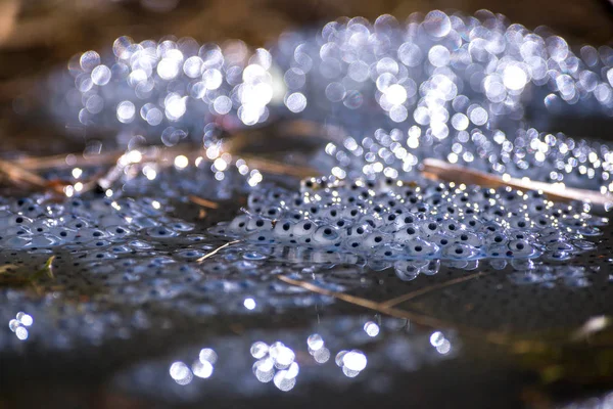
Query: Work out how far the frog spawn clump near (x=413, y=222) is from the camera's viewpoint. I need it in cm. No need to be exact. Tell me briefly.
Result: Looks like 34 centimeters.
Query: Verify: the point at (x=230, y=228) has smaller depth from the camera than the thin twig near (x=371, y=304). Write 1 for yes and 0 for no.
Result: 0
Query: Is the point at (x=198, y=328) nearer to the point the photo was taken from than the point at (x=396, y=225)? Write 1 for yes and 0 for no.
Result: 1
